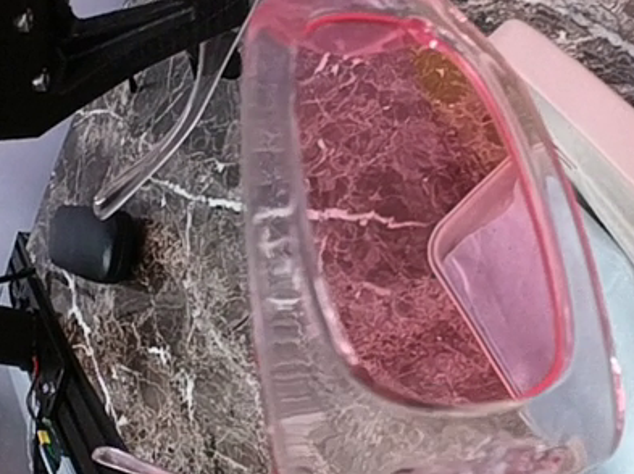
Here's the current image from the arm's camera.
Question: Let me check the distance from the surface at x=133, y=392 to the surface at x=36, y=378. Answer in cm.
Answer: Around 18.5 cm

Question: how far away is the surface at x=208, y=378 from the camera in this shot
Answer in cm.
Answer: Around 32.7 cm

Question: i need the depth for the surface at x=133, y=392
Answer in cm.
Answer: Around 38.7 cm

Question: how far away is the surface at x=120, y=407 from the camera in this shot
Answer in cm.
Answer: Around 39.6 cm

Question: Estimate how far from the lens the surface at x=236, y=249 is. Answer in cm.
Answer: Around 33.8 cm

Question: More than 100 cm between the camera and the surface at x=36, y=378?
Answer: No

